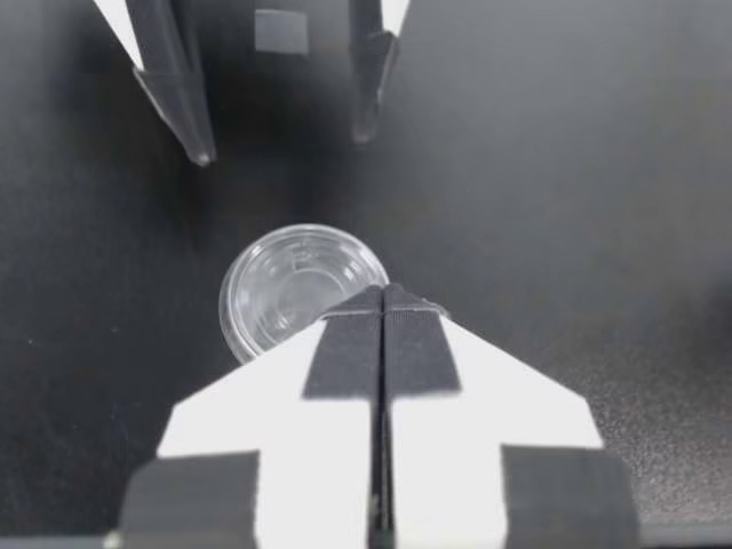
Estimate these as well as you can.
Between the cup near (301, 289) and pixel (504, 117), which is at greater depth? pixel (504, 117)
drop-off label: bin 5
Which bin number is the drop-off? The drop-off is bin 5.
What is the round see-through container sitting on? a dark, black surface
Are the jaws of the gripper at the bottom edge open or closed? The bottom gripper's jaws are closed.
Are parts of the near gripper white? yes
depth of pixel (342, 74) 247 millimetres
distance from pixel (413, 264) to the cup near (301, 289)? 37 millimetres
